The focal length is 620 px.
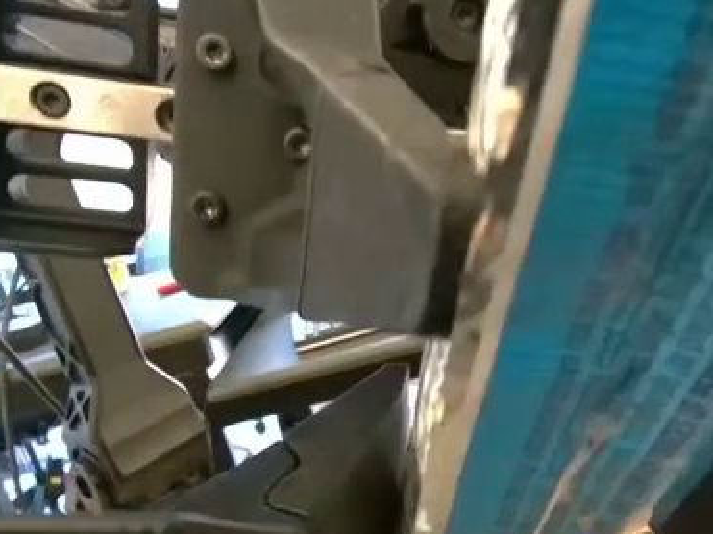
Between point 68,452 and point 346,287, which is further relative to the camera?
point 68,452

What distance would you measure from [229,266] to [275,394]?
62.1 cm

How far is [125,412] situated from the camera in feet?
1.391

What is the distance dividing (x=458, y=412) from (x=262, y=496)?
21 millimetres

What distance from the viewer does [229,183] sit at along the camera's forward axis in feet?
0.357

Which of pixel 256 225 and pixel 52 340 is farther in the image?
pixel 52 340

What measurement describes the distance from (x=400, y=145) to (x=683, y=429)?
0.042 metres

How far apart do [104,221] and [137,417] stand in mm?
321

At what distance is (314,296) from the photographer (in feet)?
0.292

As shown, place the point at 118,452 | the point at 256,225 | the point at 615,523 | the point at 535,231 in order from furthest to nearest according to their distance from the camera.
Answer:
the point at 118,452
the point at 256,225
the point at 615,523
the point at 535,231

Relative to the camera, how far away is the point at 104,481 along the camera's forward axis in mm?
411

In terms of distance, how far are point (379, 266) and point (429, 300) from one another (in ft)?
0.033

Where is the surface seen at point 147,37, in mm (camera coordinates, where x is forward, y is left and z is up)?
(131, 41, 46)

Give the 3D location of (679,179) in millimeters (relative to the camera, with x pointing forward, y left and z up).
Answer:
(47, -26, 7)

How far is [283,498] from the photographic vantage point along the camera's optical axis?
0.206 feet

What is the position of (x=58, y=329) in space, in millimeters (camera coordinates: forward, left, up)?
(421, 187, -40)

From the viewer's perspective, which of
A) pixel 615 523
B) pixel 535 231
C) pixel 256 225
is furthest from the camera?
pixel 256 225

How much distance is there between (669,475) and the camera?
2.61 inches

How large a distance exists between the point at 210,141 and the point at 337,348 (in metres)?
0.652

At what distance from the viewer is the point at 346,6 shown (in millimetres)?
103

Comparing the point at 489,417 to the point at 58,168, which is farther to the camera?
the point at 58,168

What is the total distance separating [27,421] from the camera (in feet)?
2.481

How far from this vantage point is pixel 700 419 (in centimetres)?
6.1
